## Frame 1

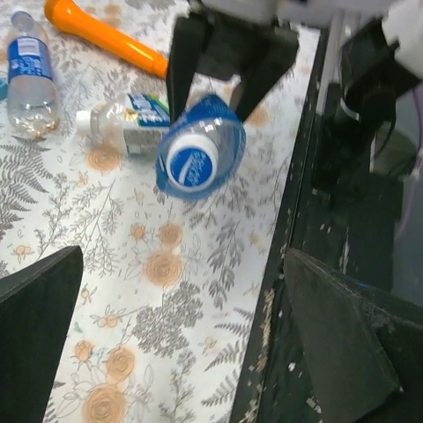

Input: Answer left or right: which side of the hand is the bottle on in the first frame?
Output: left
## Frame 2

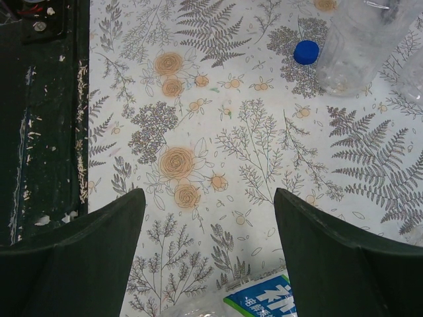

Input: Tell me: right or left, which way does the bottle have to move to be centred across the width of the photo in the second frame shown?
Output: left
